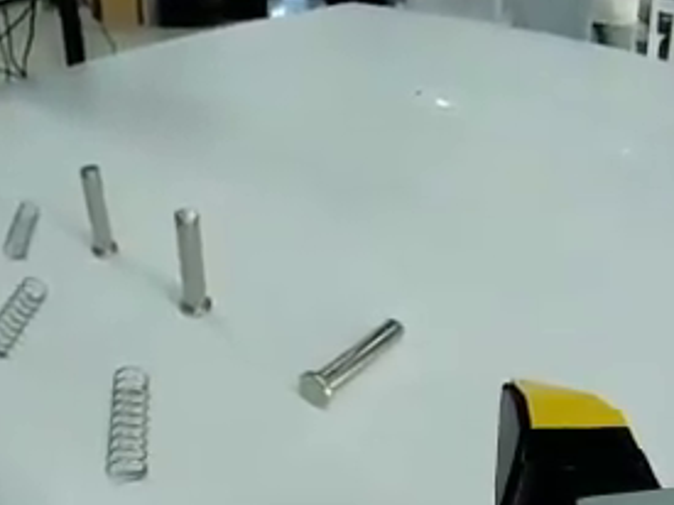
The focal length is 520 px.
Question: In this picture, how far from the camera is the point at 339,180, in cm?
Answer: 39.3 centimeters

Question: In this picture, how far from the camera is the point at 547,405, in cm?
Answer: 8.9 centimeters

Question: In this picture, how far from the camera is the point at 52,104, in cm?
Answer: 53.4 centimeters

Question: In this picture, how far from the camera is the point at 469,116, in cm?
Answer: 53.0 centimeters

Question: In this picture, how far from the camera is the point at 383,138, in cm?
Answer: 46.6 centimeters

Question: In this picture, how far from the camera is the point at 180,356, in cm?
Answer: 23.1 centimeters

